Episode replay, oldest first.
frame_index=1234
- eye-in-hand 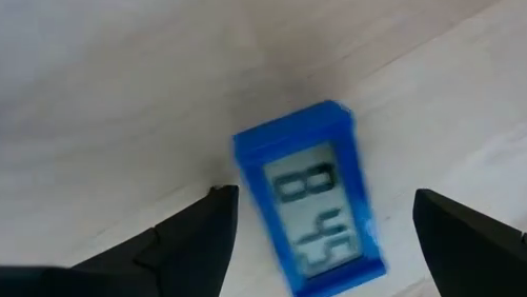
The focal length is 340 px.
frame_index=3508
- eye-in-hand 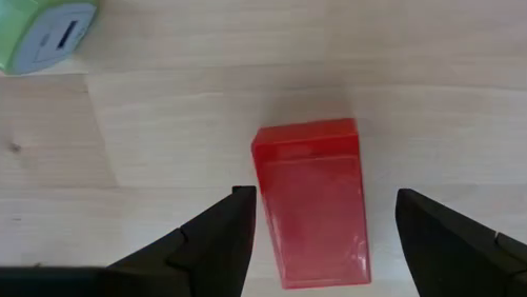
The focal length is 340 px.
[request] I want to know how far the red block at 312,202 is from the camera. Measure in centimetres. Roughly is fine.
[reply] 11
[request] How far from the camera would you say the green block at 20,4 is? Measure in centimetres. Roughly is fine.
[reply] 9
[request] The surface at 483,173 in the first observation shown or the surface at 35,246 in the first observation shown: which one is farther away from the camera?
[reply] surface at 483,173 in the first observation shown
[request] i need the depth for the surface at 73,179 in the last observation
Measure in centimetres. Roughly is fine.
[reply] 15
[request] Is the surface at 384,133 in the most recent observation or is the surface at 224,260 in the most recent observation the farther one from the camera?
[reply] surface at 384,133 in the most recent observation
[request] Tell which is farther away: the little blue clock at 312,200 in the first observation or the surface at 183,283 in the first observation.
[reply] little blue clock at 312,200 in the first observation
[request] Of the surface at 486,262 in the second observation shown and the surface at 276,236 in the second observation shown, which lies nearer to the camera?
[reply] surface at 486,262 in the second observation shown
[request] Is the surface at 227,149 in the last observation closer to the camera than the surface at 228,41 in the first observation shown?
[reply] No.
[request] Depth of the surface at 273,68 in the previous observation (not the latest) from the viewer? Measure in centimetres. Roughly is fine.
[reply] 10
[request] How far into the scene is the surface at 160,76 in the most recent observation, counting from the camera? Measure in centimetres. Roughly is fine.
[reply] 12
